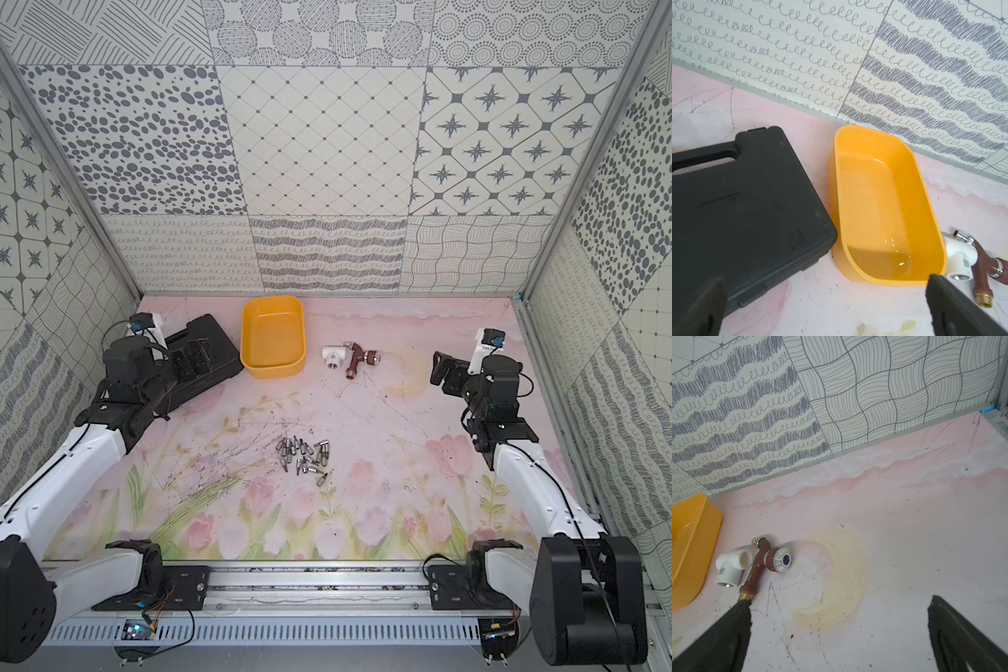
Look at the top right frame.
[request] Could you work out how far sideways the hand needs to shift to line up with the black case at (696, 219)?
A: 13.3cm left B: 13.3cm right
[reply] A
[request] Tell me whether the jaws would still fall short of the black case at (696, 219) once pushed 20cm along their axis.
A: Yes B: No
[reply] B
